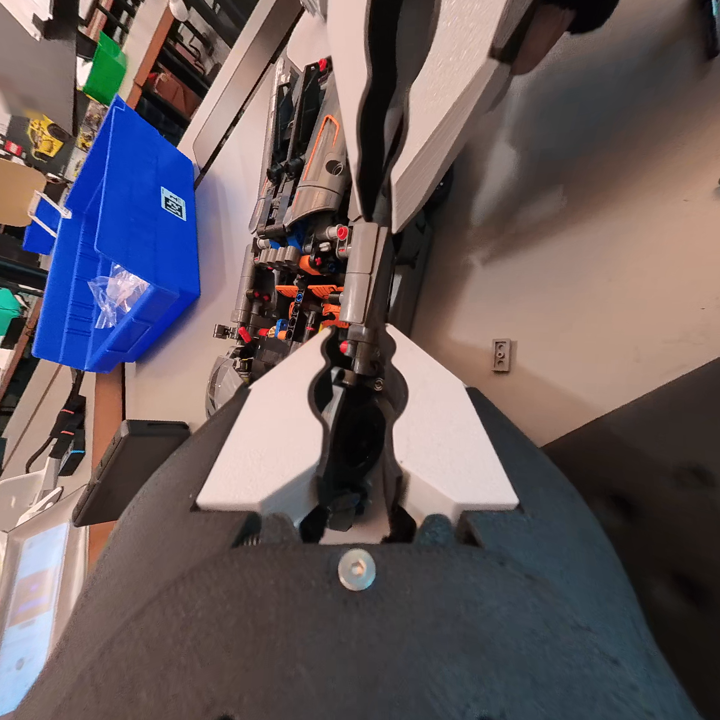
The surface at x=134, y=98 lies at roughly 1225 mm from the camera.
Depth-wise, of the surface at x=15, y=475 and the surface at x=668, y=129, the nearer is the surface at x=668, y=129.
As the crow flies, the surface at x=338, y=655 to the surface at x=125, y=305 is 508 mm.
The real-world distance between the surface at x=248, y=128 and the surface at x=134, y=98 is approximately 1387 mm.
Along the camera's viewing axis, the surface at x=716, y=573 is 85 mm out.
